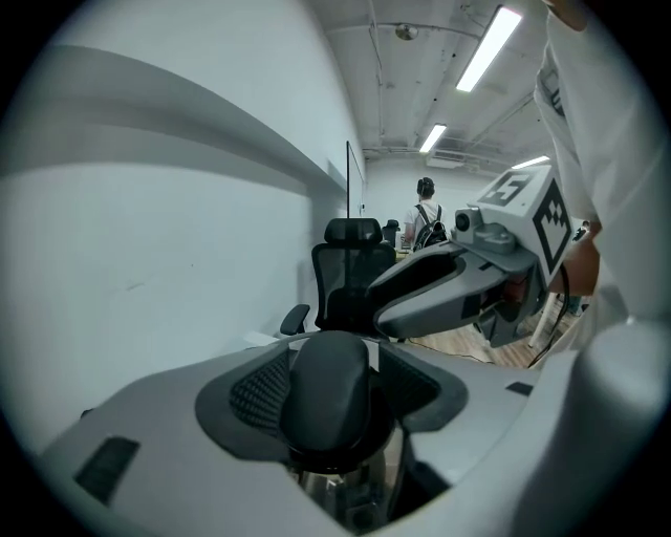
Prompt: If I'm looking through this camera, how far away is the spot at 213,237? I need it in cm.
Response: 44.0 cm

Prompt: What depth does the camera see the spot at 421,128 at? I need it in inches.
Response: 98.5 in

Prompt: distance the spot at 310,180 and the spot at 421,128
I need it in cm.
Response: 337.5 cm

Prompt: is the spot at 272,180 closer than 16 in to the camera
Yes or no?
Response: no

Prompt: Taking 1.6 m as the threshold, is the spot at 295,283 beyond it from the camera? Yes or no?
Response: no

